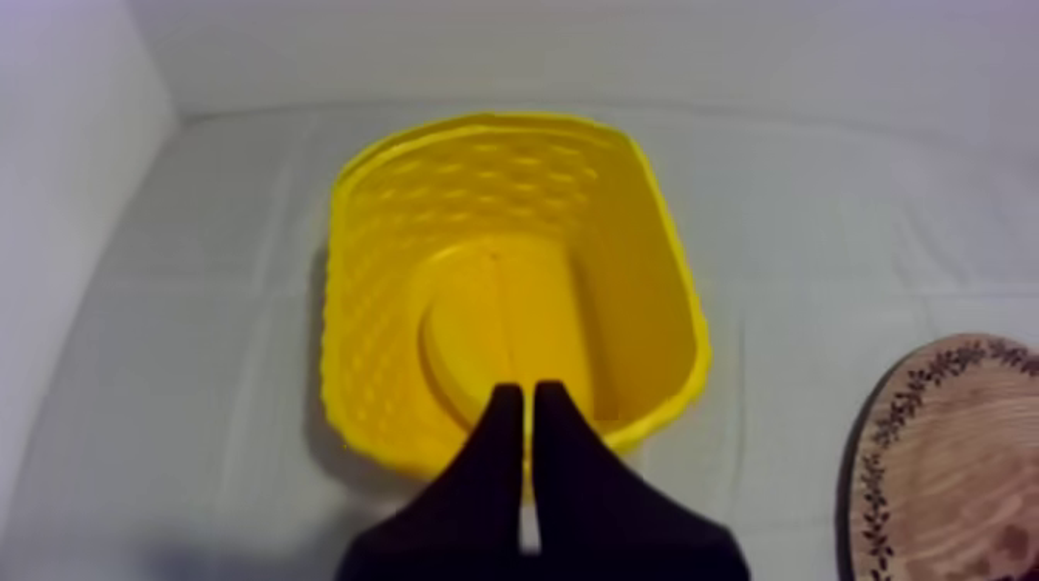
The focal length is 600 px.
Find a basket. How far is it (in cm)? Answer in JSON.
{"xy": [510, 278], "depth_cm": 44.6}
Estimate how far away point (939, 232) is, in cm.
48.9
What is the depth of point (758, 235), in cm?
48.4
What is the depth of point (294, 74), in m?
0.56
